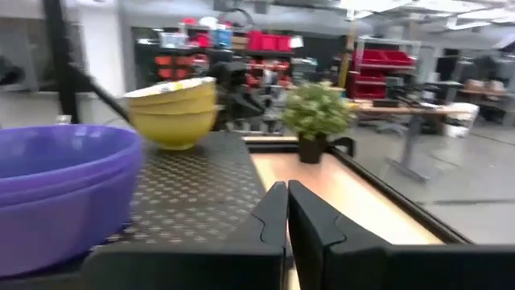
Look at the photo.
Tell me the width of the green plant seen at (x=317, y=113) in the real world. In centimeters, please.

~16.1 centimeters

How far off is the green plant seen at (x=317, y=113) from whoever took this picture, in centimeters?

~61.1 centimeters

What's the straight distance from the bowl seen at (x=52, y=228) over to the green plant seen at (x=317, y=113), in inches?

~21.8 inches

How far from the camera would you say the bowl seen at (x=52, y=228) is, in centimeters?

~12.9 centimeters

